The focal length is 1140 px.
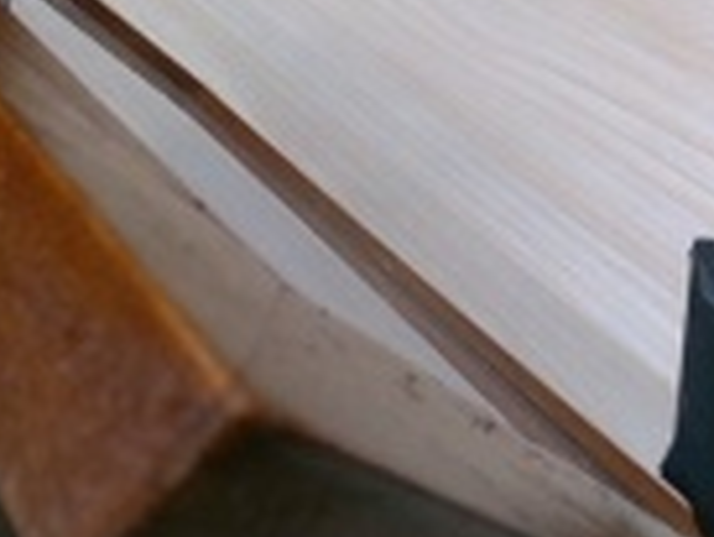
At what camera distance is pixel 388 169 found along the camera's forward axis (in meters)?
0.404

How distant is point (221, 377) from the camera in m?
0.052

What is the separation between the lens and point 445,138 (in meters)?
0.412

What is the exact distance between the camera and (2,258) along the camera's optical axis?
0.064 m

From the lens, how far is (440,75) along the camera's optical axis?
44.1 centimetres

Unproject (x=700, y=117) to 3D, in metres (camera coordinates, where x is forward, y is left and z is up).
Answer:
(0.396, -0.120, 0.053)

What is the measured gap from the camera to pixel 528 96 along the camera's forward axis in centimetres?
42.2

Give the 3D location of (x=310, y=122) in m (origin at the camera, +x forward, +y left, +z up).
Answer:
(0.433, 0.018, 0.056)

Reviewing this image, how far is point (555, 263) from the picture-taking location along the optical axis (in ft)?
1.169

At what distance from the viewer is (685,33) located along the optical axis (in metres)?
0.433

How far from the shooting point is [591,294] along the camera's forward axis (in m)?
0.345

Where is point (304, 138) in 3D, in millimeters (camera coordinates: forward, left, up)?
(425, 20, 49)

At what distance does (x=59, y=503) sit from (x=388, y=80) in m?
0.398
